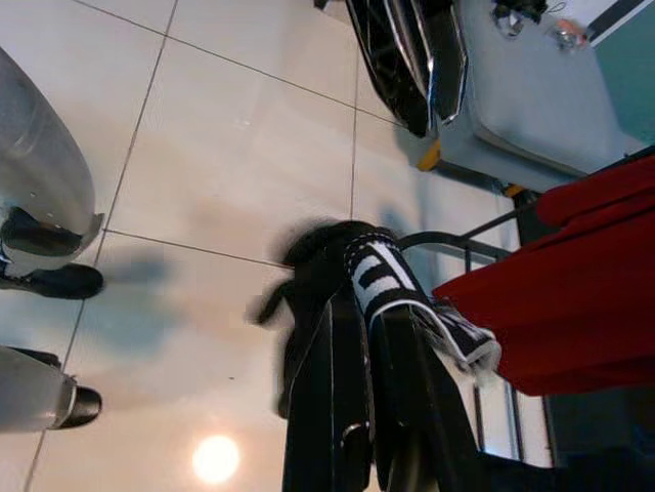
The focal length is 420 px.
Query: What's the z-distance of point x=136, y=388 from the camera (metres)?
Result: 0.706 metres
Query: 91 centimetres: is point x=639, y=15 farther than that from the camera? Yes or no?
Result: Yes
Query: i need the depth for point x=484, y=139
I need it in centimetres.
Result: 95.3 centimetres
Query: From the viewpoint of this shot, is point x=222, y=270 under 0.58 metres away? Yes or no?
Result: No
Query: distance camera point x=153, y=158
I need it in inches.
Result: 34.9 inches
